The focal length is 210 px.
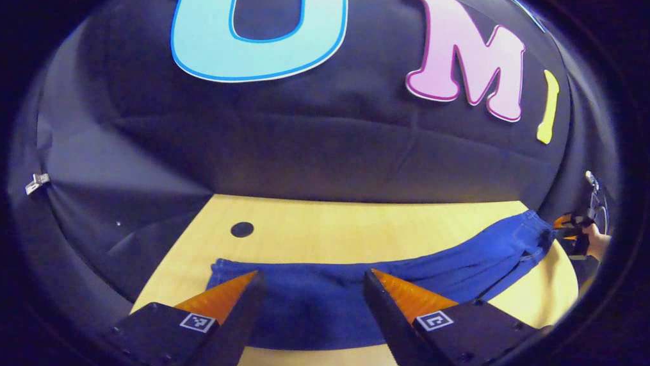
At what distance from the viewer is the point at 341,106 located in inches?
12.21

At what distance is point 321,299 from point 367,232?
8.03 inches

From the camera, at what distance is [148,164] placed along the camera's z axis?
0.37 m

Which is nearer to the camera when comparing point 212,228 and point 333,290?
point 333,290

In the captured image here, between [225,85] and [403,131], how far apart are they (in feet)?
1.05

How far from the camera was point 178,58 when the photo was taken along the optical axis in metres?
0.21

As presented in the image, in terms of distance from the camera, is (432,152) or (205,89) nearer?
(205,89)

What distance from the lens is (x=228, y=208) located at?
48.2 centimetres

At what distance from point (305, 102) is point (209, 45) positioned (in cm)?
19.5

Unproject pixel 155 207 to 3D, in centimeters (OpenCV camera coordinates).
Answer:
(-46.4, 7.9, 41.7)

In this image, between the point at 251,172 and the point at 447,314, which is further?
the point at 251,172

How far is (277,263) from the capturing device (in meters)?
0.35

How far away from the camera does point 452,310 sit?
0.07m

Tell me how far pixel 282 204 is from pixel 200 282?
29.7cm

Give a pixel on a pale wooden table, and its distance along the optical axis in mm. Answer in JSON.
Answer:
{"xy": [353, 230], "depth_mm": 448}

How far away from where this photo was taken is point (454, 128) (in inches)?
13.22

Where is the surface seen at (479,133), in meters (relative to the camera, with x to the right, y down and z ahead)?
(0.340, -0.120, 0.341)

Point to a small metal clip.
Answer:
(36,183)

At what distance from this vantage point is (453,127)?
1.098 ft
